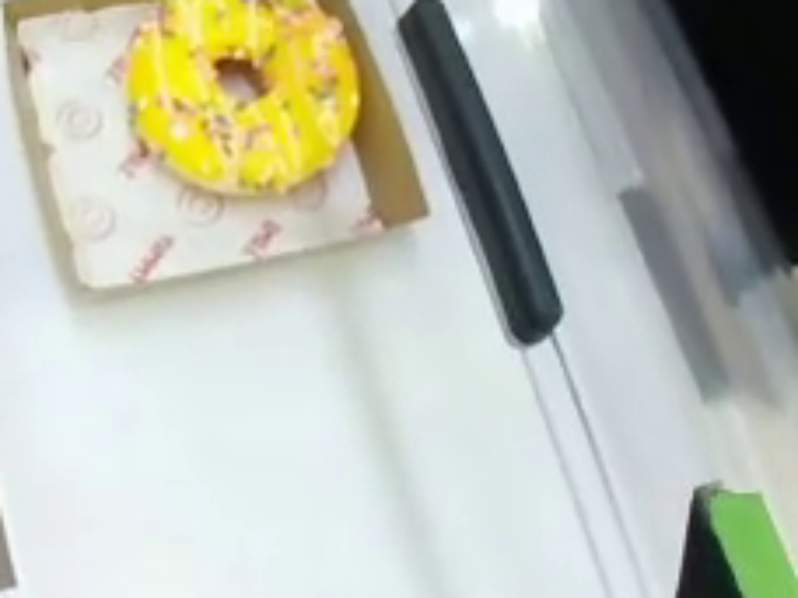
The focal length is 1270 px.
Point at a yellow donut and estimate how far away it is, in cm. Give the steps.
Pixel: (243, 145)
Edge pixels: (127, 85), (358, 85)
Size in pixels = 358 - 127 = 231 px
True size ≈ 9.2 cm
Distance from the camera = focal length · true size / size in pixels = 1270 · 9.2 / 231 = 50.6 cm
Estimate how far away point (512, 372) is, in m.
0.50
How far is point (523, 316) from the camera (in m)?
0.30
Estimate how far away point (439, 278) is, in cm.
51.1
